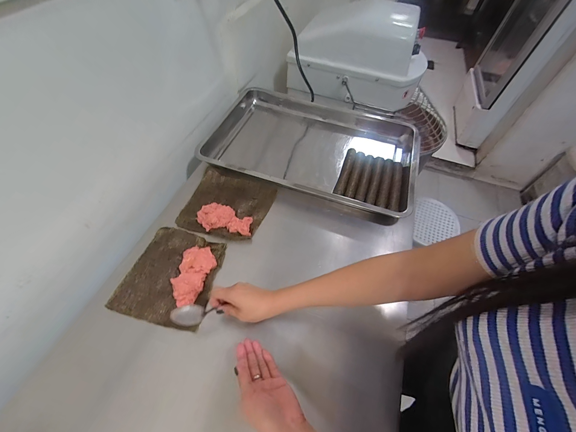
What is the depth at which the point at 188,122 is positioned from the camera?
75.1 centimetres

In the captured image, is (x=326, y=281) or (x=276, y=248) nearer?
(x=326, y=281)

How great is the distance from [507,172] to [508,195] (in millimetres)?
199

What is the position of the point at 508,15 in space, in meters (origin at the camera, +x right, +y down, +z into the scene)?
(1.401, -1.269, 1.627)

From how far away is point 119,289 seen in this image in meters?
0.518

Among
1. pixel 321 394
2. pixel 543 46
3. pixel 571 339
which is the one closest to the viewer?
pixel 571 339

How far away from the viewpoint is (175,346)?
0.471m

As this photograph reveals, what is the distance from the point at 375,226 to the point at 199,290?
17.37 inches

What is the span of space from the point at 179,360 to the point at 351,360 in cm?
30.6

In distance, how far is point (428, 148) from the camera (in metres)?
1.103

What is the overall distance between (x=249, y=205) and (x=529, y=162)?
1.859 meters

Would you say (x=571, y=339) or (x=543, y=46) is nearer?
(x=571, y=339)

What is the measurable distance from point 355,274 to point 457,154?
203.4 cm

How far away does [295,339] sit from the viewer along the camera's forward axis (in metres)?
0.480

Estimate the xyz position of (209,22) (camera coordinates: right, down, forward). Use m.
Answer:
(-0.212, -0.521, 0.688)

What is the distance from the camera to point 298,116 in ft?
2.914

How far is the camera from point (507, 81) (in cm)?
145.3

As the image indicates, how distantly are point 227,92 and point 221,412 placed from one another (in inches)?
32.38

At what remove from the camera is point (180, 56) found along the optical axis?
63.6 centimetres

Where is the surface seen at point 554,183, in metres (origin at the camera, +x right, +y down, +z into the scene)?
(1.641, -0.200, 1.578)

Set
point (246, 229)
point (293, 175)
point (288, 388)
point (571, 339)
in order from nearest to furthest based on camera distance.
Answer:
point (571, 339)
point (288, 388)
point (246, 229)
point (293, 175)

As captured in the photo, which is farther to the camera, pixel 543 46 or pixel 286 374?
pixel 543 46

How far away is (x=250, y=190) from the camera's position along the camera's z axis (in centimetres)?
68.6
